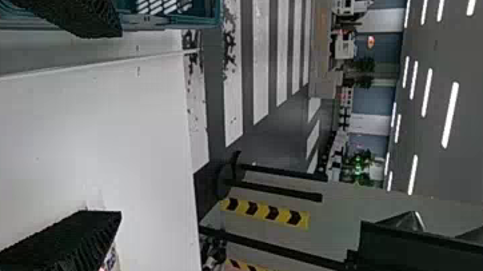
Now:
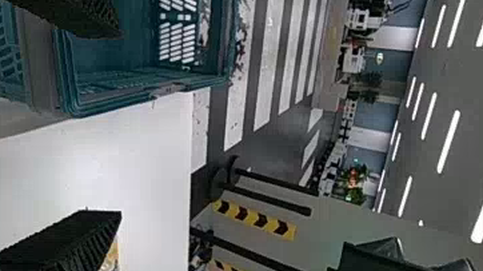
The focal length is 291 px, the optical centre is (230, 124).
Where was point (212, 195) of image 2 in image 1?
[219, 192]
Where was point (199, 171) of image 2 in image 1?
[202, 169]
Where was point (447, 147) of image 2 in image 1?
[450, 120]
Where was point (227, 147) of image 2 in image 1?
[229, 143]
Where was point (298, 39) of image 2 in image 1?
[287, 29]
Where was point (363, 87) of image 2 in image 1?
[357, 73]
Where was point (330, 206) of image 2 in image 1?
[340, 190]
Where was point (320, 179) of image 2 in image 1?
[326, 169]
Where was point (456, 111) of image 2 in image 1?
[455, 83]
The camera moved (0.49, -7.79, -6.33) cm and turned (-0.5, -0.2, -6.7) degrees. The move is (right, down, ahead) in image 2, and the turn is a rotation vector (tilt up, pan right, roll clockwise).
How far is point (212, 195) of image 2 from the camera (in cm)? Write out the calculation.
Match in image 1: (219, 192)
Lens distortion: small
Without the rotation = (219, 192) rotated by (0.5, 0.2, 6.7) degrees = (212, 188)
Shift in y = 188 - 195 = -7 px, too small to triangulate
Estimated depth ≈ 267.3 cm
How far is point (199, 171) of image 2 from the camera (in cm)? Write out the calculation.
Match in image 1: (202, 169)
Lens distortion: small
Without the rotation = (202, 169) rotated by (0.5, 0.2, 6.7) degrees = (198, 163)
Shift in y = 163 - 171 = -8 px, too small to triangulate
Estimated depth ≈ 240.4 cm
